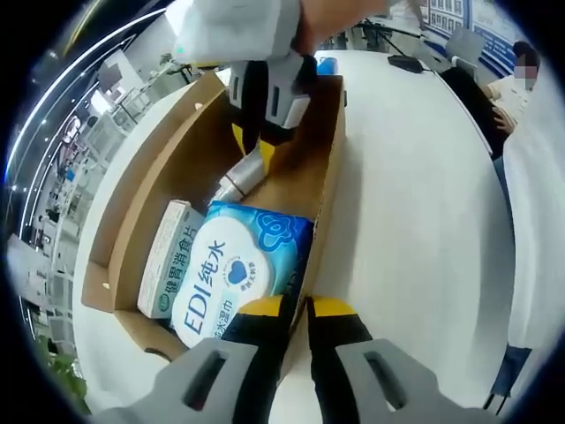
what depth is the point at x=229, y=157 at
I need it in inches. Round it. Approx. 9 inches.
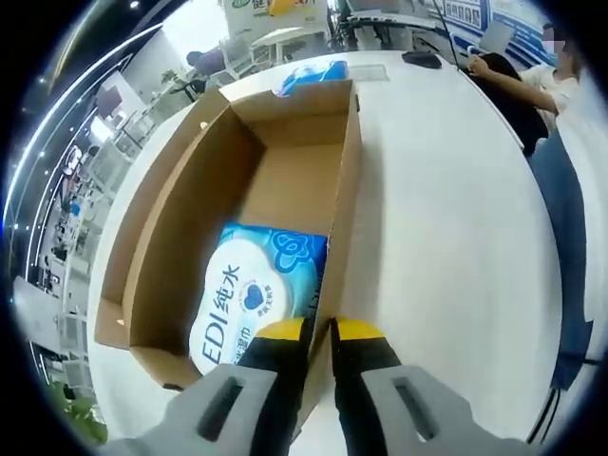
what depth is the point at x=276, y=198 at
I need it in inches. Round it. Approx. 9 inches.
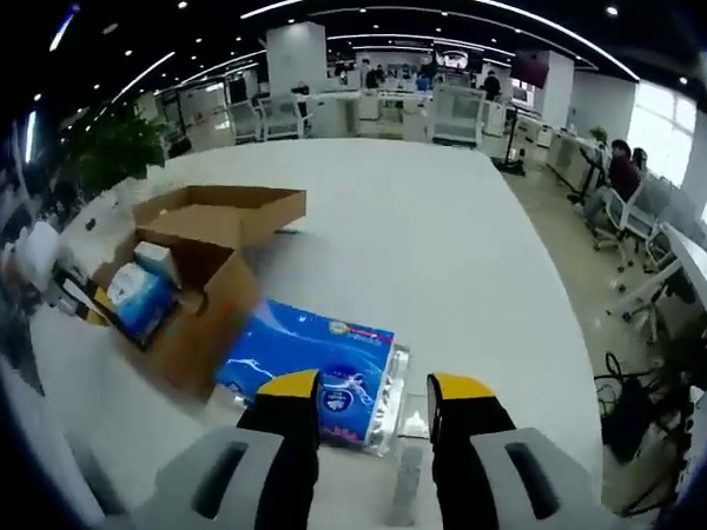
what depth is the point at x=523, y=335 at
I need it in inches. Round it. Approx. 10 inches.
